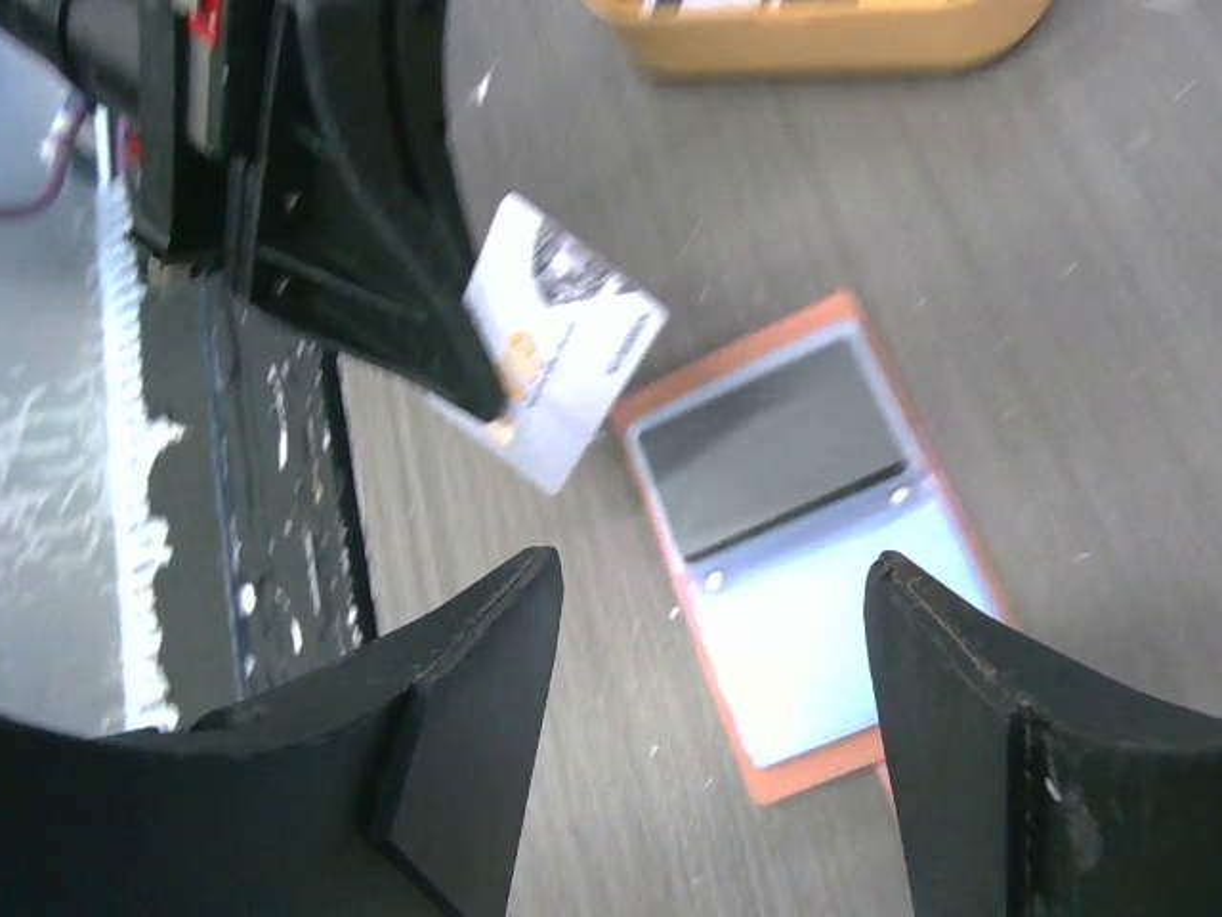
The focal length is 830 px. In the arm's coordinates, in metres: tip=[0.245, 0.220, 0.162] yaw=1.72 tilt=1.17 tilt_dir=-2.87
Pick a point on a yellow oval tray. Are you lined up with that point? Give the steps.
Yellow oval tray: pixel (814, 37)
Spot straight below the gripper: (820, 631)
Gap right in the image ≈ 0.009 m
Gap up in the image ≈ 0.219 m
Image right, in the arm's axes = (cos(yaw), sin(yaw)) = (cos(1.72), sin(1.72)) = (-0.149, 0.989)
Image up, in the arm's axes = (-sin(yaw), cos(yaw)) = (-0.989, -0.149)
Move = gap right × image right + gap up × image up = 0.009 × (-0.149, 0.989) + 0.219 × (-0.989, -0.149) = (-0.218, -0.024) m
Target = tip + move = (0.245, 0.220) + (-0.218, -0.024) = (0.027, 0.196) m
Length of the move = √((-0.218)² + (-0.024)²) = 0.219 m
Lined up (within 0.02 m)? 0.219 ≥ 0.02, so no
